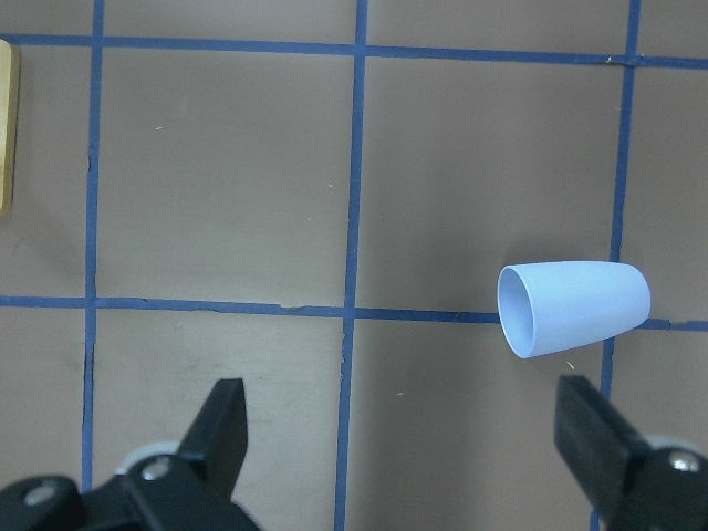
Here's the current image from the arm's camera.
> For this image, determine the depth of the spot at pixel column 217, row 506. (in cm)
It's about 8.2 cm away.
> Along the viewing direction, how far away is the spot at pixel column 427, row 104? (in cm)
46.3 cm.
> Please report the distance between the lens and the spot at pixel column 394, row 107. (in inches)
About 18.2 in.
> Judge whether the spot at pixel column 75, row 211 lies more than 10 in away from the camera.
yes
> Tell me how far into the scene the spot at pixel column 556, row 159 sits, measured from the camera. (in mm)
Around 464 mm.
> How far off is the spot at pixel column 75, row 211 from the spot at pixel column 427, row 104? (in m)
Looks like 0.334 m.
